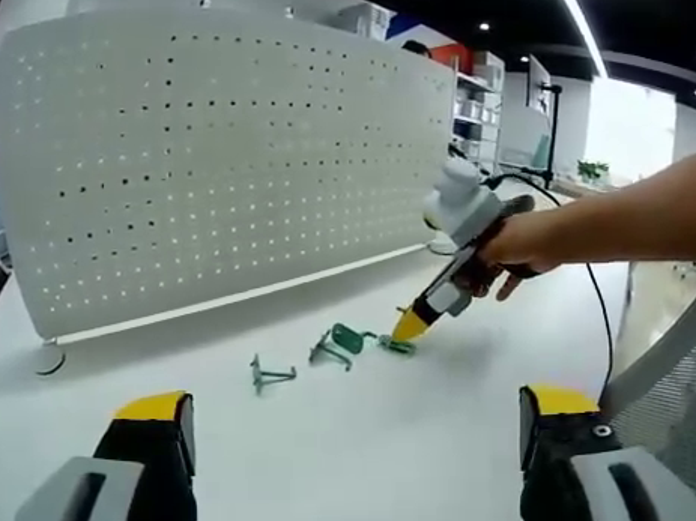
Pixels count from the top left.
> Of the spot at pixel x=532, y=231 and the spot at pixel x=299, y=170, which lies nearer to the camera?
spot at pixel x=532, y=231
> Of the spot at pixel x=599, y=344 and the spot at pixel x=534, y=255, which lies nearer to the camera?
spot at pixel x=534, y=255
> Tell me the distance from the viewpoint to the spot at pixel x=232, y=186. Measure in inches.
14.0
> Give me the depth of the spot at pixel x=260, y=137. Measure in inches.
13.9
> How far is the spot at pixel x=534, y=255 to the spot at pixel x=260, y=137, in inches?
12.9
